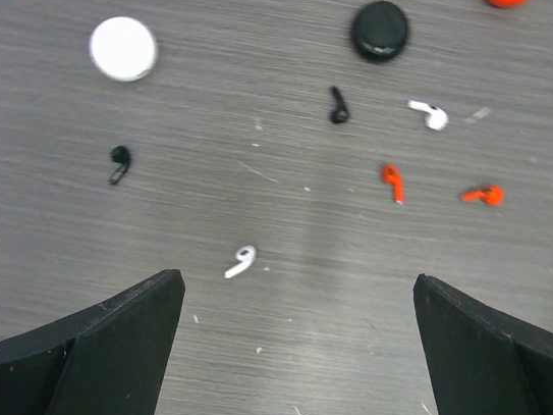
Question: What about the round cases at <379, 31>, within 500 millimetres of the jaw tips? (Y/N)
Answer: Y

